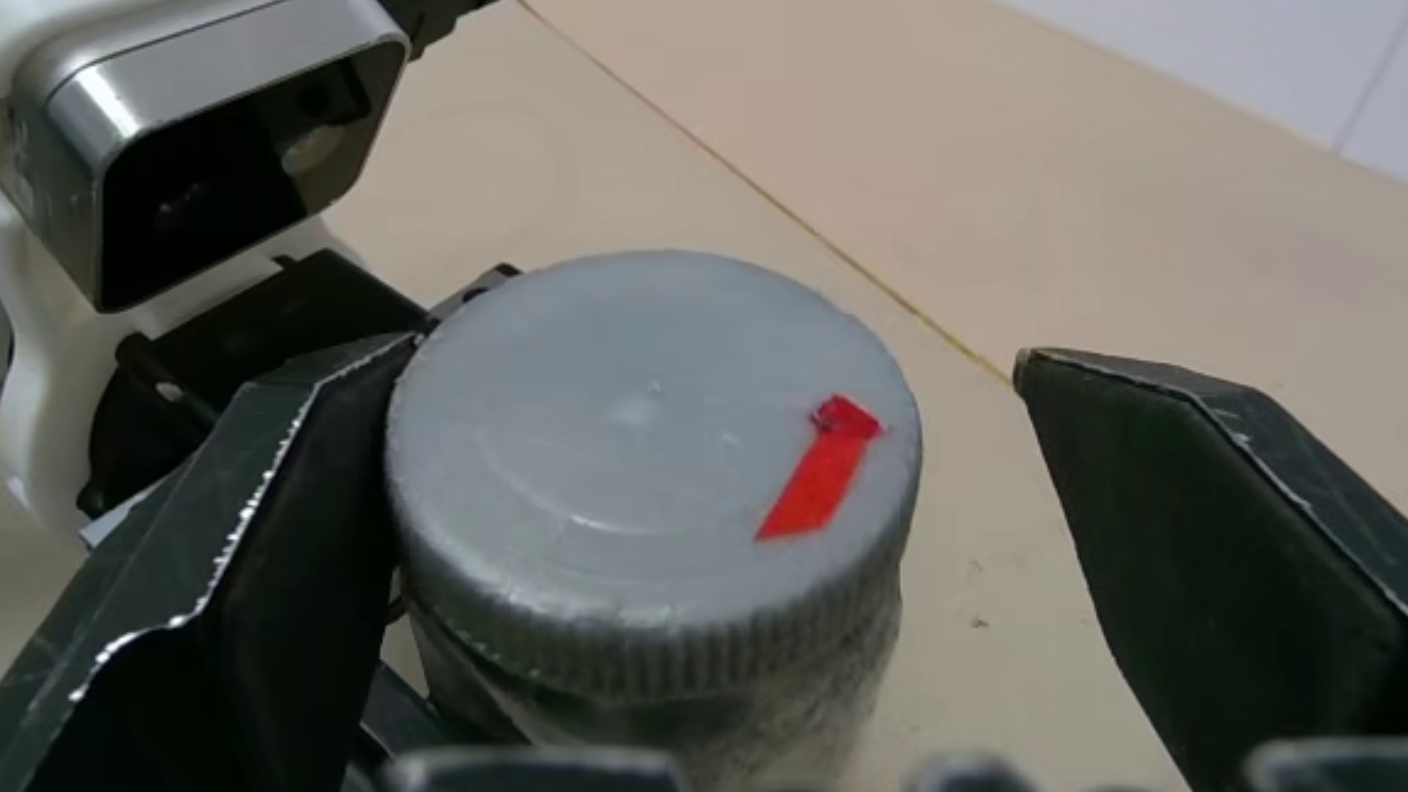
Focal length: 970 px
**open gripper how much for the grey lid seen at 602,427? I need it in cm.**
4.3

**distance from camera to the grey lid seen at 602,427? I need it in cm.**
8.2

